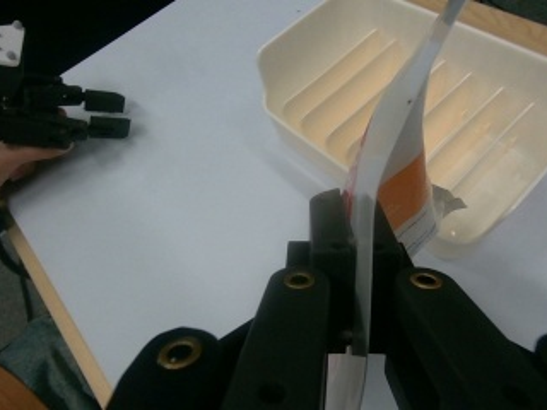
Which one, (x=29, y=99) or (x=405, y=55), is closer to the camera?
(x=405, y=55)

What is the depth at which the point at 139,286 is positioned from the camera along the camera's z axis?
334 mm

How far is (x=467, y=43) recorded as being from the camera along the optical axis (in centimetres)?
28.5

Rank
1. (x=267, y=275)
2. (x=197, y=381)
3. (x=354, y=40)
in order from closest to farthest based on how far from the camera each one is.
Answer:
(x=197, y=381), (x=267, y=275), (x=354, y=40)

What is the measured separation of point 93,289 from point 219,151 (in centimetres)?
17.6

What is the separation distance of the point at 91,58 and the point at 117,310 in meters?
0.373

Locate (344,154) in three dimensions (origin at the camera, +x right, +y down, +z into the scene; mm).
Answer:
(57, -40, 294)

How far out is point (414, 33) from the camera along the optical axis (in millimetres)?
318

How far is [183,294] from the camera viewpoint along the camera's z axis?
1.051ft

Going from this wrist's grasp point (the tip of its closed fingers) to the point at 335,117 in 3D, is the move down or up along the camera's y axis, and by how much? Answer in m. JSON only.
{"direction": "up", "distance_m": 0.085}

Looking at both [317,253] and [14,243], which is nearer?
[317,253]

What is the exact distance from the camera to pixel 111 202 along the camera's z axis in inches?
15.31

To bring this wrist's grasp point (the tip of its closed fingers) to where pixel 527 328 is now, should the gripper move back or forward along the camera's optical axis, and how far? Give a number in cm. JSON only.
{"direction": "forward", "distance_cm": 13.6}

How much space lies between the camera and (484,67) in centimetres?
28.6

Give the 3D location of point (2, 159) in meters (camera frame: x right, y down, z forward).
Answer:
(-0.255, -0.043, 0.370)

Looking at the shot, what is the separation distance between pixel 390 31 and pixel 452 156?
132 mm

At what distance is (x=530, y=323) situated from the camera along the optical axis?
0.248 meters

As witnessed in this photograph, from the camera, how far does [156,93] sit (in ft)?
1.514

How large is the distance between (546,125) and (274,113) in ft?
0.729

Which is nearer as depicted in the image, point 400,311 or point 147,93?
point 400,311

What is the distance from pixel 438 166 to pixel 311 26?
171mm

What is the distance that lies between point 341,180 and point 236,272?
0.119m

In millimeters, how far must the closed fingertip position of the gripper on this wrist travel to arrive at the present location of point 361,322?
36

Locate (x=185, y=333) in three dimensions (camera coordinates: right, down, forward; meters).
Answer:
(-0.015, 0.022, 0.063)

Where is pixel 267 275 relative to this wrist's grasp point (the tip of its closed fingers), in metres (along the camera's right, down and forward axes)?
(-0.022, 0.051, 0.200)

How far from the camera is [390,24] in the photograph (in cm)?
33.3

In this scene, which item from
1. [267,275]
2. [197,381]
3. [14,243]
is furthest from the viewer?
[14,243]
